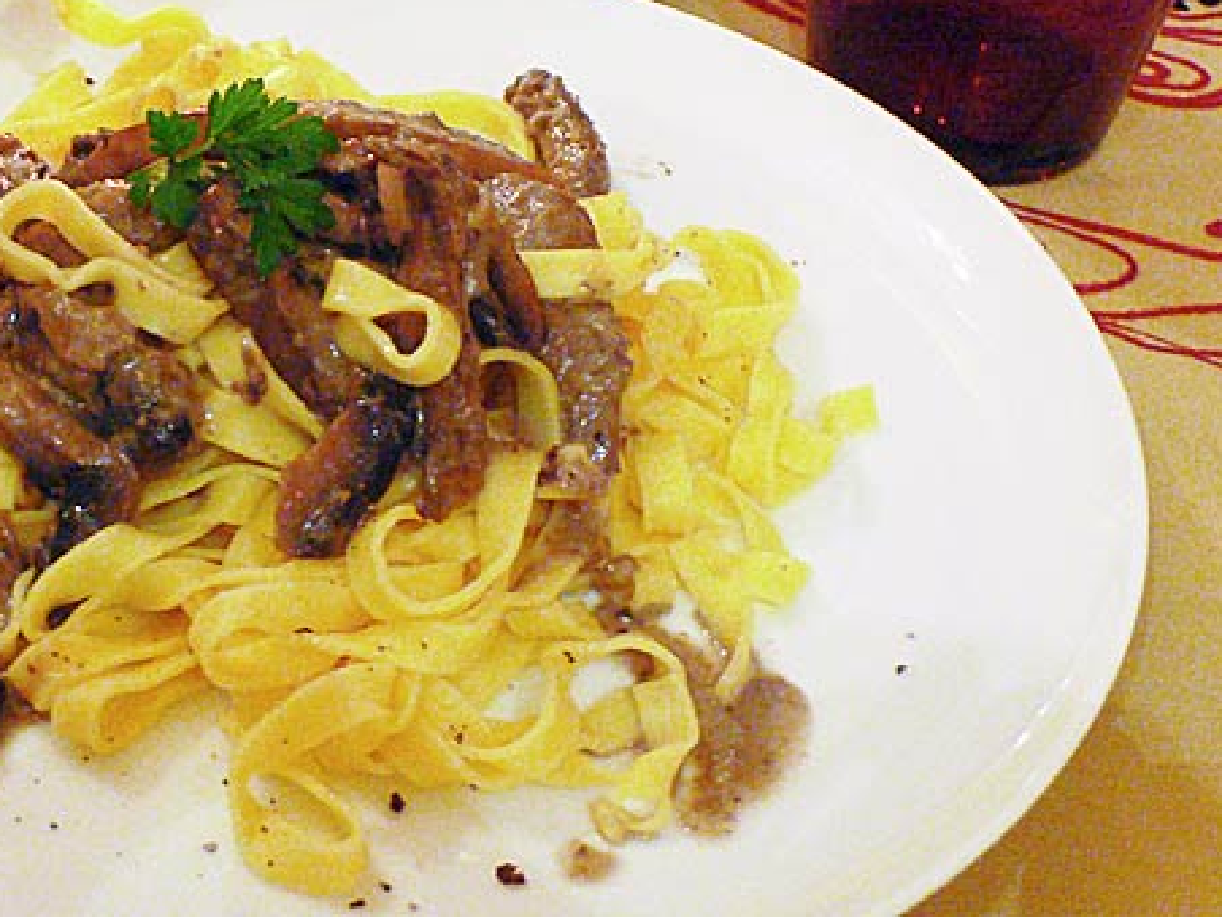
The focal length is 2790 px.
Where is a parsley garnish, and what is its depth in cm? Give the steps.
Location: (247, 160)
Opposite edges: (150, 147), (323, 185)
Size in the image = sqrt((323 - 150)^2 + (185 - 147)^2) = 177 px
Real size: about 3.1 cm
Distance = focal length * real size / size in the image = 2790 * 3.1 / 177 = 48.9 cm
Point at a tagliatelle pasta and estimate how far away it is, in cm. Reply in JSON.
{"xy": [404, 582], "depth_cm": 48.3}
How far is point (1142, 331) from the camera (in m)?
0.545
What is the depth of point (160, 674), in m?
0.451
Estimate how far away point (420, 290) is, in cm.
48.9
